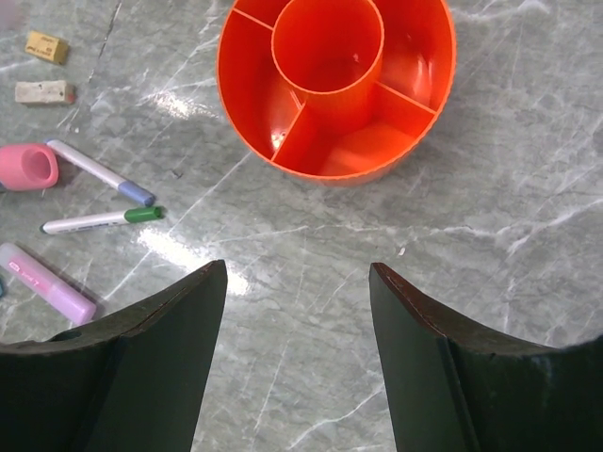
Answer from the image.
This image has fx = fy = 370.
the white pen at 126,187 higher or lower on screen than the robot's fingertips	higher
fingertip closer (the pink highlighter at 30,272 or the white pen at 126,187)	the white pen
